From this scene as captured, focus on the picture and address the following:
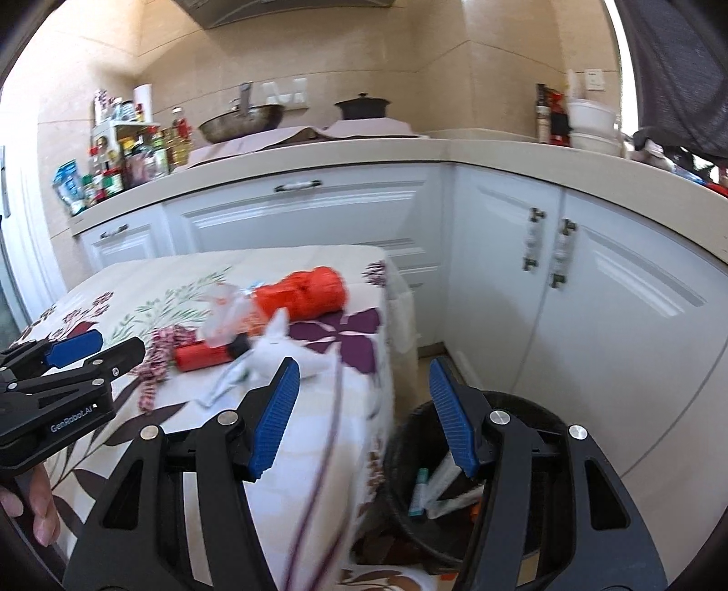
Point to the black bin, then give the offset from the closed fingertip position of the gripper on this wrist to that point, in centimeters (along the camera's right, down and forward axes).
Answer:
(523, 409), offset (23.9, 13.9, 21.9)

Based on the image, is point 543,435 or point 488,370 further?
point 488,370

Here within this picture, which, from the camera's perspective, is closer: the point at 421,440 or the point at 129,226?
the point at 421,440

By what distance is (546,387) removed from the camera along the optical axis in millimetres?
442

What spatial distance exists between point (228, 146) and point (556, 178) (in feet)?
2.752

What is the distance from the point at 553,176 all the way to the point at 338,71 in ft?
3.464

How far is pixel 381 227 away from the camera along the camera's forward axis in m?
0.743

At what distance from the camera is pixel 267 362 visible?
0.179 m

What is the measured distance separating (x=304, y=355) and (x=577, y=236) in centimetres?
42.0

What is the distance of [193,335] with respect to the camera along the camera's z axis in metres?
0.218

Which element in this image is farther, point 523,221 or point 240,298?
point 523,221

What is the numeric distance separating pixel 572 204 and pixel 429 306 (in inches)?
24.00

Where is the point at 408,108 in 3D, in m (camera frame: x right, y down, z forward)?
(0.195, -0.827, 1.049)

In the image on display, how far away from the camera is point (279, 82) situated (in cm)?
84.9

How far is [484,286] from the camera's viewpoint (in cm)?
65.2

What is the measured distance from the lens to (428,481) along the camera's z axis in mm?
369

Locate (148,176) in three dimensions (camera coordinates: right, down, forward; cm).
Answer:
(-69.2, -37.6, 64.2)

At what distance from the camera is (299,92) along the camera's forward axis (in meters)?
0.894
